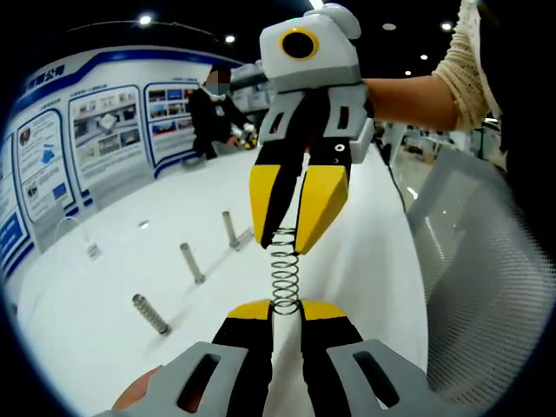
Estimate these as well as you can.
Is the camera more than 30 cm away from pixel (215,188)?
Yes.
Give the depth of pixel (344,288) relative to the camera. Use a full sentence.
Pixel (344,288) is at a depth of 18.8 cm.
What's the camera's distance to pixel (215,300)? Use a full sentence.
Pixel (215,300) appears at a camera distance of 18.9 cm.
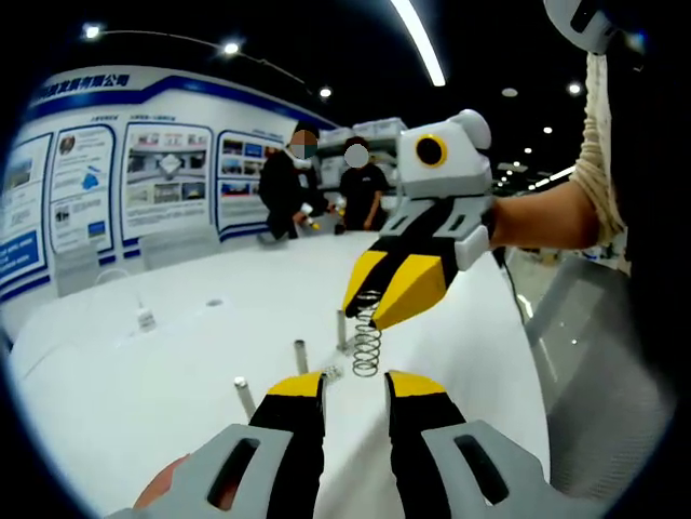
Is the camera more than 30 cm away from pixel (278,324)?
Yes.
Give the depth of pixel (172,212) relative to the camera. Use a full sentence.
Pixel (172,212) is at a depth of 155.2 cm.
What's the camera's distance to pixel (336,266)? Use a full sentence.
Pixel (336,266) appears at a camera distance of 76.0 cm.
